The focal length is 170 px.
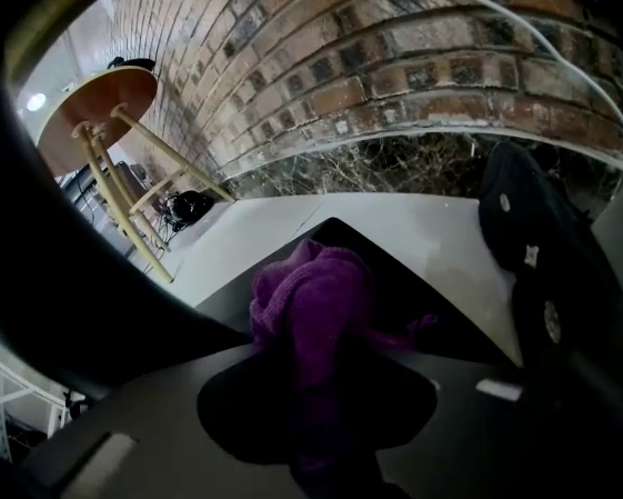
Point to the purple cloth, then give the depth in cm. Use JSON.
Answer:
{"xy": [307, 299], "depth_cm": 9.3}

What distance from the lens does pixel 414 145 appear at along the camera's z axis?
0.235 metres

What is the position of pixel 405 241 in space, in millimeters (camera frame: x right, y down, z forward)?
(144, -13, 234)

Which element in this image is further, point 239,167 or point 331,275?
point 239,167

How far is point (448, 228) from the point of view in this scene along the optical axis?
21.5 centimetres

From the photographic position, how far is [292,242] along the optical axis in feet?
0.986

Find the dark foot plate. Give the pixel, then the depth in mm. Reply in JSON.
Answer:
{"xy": [412, 292], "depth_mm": 151}

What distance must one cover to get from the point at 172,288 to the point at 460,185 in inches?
32.37

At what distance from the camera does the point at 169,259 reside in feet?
2.435

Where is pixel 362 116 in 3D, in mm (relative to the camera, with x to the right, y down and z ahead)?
(94, -254, 263)

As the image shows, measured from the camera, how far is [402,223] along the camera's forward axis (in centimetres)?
26.2

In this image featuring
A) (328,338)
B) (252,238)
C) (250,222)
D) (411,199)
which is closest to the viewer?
(328,338)

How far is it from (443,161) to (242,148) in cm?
59.4

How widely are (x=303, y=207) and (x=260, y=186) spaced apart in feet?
0.900

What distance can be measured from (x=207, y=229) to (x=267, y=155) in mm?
489

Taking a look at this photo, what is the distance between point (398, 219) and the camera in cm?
27.3

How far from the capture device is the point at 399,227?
0.259m

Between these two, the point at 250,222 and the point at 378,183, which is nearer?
the point at 378,183

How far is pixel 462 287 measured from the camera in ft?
0.498

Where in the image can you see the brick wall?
(412, 77)

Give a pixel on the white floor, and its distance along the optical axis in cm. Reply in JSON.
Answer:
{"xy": [434, 232], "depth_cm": 22.1}
